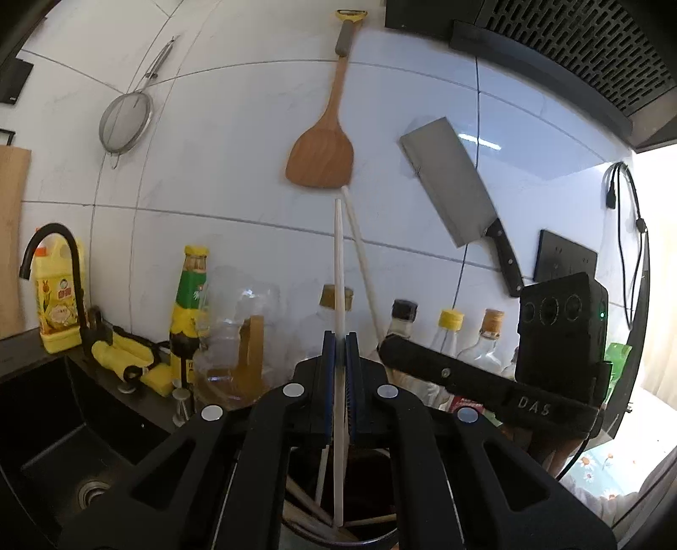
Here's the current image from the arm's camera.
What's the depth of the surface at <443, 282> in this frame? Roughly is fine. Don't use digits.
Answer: three hundred fifty-five millimetres
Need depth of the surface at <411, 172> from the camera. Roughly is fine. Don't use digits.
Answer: three hundred forty-one millimetres
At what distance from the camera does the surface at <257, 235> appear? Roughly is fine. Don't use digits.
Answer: three hundred seventy-three millimetres
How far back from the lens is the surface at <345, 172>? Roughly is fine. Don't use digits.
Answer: three hundred forty-five millimetres
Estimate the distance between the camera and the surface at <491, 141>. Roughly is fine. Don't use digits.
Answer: three hundred twenty-one millimetres
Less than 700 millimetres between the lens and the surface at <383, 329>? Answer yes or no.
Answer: yes
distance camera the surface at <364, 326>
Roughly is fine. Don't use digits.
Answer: three hundred seventy-one millimetres
